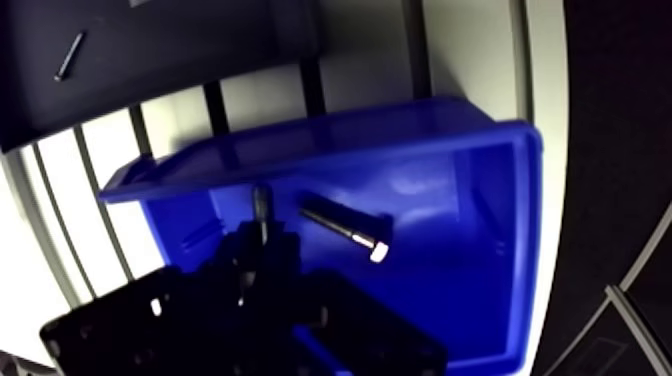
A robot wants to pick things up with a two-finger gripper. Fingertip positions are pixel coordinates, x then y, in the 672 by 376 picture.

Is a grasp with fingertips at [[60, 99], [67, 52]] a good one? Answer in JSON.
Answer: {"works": false, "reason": "slips"}

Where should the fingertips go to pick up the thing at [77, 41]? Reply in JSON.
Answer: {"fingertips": [[50, 42], [92, 74]]}

